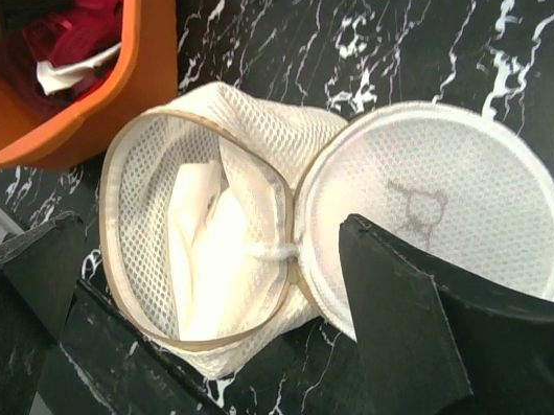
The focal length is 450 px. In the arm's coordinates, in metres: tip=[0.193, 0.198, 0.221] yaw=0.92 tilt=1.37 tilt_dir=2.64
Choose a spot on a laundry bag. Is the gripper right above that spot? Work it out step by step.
Laundry bag: at (239, 174)
Going straight down, the gripper lands at: (408, 302)
Error right in the picture ≈ -0.057 m
Error up in the picture ≈ 0.070 m
Picture right, in the arm's axes = (cos(yaw), sin(yaw)) = (cos(0.92), sin(0.92)) = (0.606, 0.796)
Picture up, in the arm's axes = (-sin(yaw), cos(yaw)) = (-0.796, 0.606)
Move = error right × picture right + error up × picture up = -0.057 × (0.606, 0.796) + 0.070 × (-0.796, 0.606) = (-0.090, -0.003) m
New position = tip + move = (0.193, 0.198) + (-0.090, -0.003) = (0.103, 0.195) m
Distance to move = √((-0.090)² + (-0.003)²) = 0.090 m
Lined up (within 0.02 m)? 0.090 ≥ 0.02, so no
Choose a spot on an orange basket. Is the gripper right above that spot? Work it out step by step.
Orange basket: at (113, 101)
Going straight down, the gripper lands at: (408, 302)
Error right in the picture ≈ -0.216 m
Error up in the picture ≈ 0.199 m
Picture right, in the arm's axes = (cos(yaw), sin(yaw)) = (cos(0.92), sin(0.92)) = (0.606, 0.796)
Picture up, in the arm's axes = (-sin(yaw), cos(yaw)) = (-0.796, 0.606)
Move = error right × picture right + error up × picture up = -0.216 × (0.606, 0.796) + 0.199 × (-0.796, 0.606) = (-0.289, -0.051) m
New position = tip + move = (0.193, 0.198) + (-0.289, -0.051) = (-0.096, 0.147) m
Distance to move = √((-0.289)² + (-0.051)²) = 0.293 m
Lined up (within 0.02 m)? 0.293 ≥ 0.02, so no
